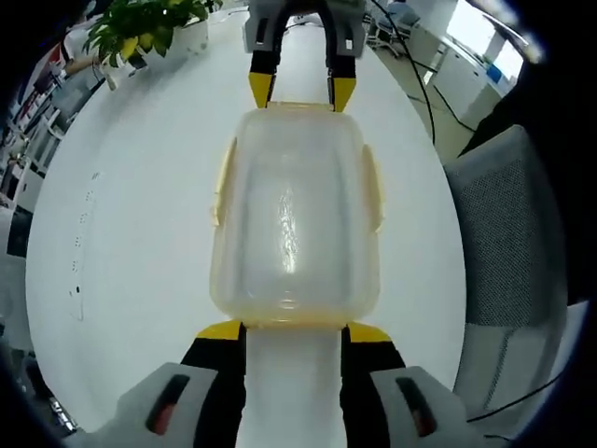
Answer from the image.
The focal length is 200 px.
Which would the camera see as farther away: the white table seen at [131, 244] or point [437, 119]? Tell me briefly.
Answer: point [437, 119]
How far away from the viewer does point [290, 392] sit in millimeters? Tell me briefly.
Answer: 149 mm from the camera.
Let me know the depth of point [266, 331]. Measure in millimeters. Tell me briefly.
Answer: Roughly 167 mm.
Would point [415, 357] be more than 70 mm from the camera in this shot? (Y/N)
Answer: Y
